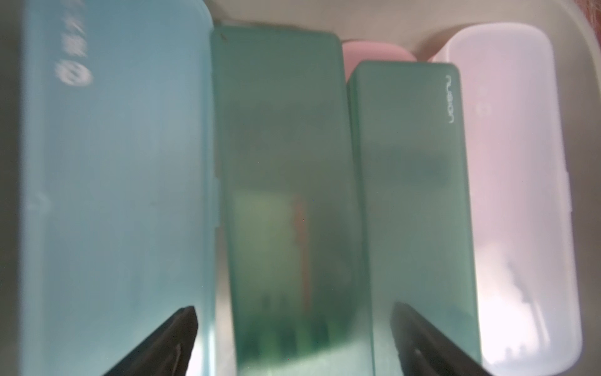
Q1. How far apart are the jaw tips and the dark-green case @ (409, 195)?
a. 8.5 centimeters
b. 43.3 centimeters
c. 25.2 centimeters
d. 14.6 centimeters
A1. a

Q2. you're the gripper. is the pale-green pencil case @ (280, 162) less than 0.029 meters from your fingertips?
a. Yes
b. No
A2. b

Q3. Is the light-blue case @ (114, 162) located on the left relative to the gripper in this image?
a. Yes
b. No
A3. a

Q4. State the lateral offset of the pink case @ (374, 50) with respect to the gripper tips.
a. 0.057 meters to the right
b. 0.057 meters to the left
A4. a

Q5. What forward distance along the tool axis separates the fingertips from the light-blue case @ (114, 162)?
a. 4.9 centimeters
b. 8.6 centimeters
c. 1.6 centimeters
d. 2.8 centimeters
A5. a

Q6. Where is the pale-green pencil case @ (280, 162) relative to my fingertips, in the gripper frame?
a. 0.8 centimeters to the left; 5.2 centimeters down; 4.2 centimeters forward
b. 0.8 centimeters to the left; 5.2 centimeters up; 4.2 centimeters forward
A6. b

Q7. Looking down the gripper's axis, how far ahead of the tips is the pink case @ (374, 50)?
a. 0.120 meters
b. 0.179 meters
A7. a

